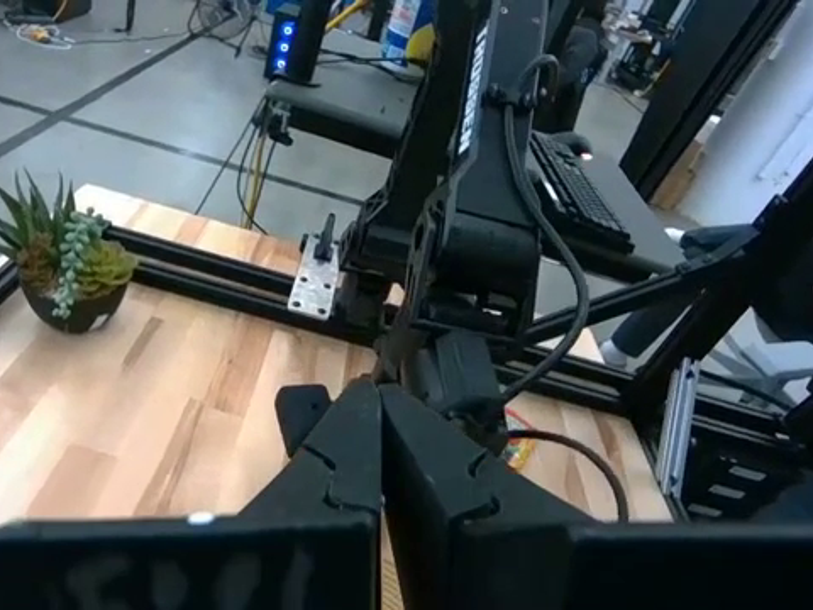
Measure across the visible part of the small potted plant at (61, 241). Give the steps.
Real size ≈ 9.1 cm
Endpoints: (19, 278), (96, 213)
Apparent size = √((96 - 19)² + (278 - 213)²) = 101 px
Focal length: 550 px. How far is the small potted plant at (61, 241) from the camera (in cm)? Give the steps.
Distance = focal length · real size / apparent size = 550 · 9.1 / 101 = 49.6 cm
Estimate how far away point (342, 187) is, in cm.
291.6
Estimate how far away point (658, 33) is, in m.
4.416
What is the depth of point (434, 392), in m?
0.320
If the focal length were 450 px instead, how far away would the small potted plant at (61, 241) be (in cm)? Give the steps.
Distance = focal length · real size / apparent size = 450 · 9.1 / 101 = 40.5 cm
